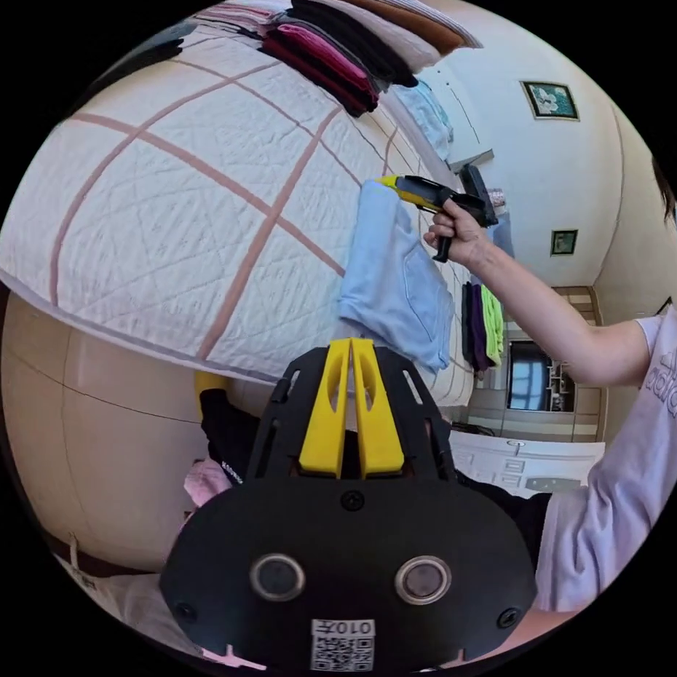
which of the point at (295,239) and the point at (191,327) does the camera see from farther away I'd go with the point at (295,239).
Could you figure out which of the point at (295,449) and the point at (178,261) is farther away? The point at (178,261) is further.
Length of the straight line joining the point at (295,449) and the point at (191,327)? Just about 0.169 m.
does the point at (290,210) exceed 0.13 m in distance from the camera yes
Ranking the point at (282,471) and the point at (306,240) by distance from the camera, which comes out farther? The more distant is the point at (306,240).
